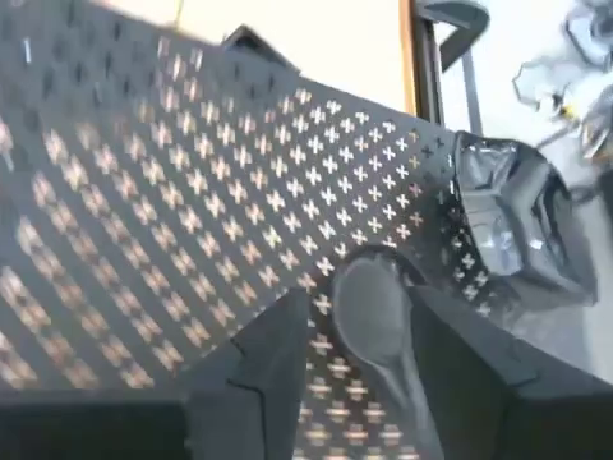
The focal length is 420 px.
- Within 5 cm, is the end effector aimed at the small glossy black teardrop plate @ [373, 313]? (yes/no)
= yes
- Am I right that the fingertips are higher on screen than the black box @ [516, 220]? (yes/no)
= no
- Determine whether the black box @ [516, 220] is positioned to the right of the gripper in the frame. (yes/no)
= yes
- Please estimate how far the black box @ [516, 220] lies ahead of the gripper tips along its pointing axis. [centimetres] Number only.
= 8.6
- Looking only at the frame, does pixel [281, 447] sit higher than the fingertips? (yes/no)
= no
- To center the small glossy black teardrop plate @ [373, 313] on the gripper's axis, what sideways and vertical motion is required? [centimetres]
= 1.0 to the right, 3.6 down
